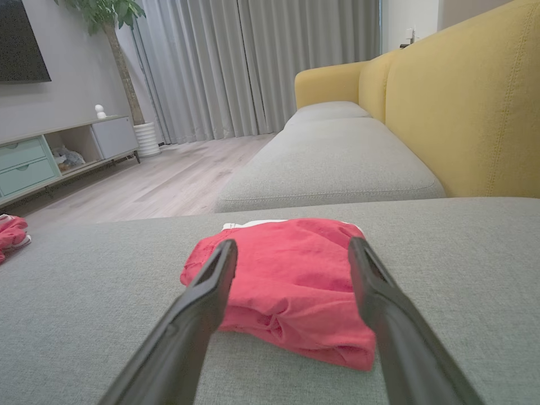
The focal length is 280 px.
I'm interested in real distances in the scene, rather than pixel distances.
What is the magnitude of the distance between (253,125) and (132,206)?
2354 millimetres

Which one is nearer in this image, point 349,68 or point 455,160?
point 455,160

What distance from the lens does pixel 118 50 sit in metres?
3.111

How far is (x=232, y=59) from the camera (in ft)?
11.762

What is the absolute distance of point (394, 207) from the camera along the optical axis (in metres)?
0.411

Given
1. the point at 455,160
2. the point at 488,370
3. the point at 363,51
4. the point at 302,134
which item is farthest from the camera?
the point at 363,51

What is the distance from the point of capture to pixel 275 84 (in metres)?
3.592

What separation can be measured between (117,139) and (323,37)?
251.4 cm

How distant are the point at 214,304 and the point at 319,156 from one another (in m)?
0.735

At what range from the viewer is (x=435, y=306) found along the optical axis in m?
0.217

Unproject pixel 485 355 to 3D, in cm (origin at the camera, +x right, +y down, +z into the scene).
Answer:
(15.1, 10.7, 17.2)

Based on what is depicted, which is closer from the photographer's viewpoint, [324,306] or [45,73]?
[324,306]

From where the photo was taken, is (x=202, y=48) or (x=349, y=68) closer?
(x=349, y=68)

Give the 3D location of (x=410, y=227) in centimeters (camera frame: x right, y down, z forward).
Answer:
(17.8, 3.1, 33.8)

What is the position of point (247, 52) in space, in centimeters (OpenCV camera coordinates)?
(-26.3, -182.0, 352.1)

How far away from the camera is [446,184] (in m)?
0.663

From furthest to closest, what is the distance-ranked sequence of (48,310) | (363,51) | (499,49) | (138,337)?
1. (363,51)
2. (499,49)
3. (48,310)
4. (138,337)

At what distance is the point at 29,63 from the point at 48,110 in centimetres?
37.4

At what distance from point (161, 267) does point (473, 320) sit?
0.320 meters

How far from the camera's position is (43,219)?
1.829m

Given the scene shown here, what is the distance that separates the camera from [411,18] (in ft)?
6.426

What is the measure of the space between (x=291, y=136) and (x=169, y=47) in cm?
330.6

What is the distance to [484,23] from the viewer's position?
0.554 meters
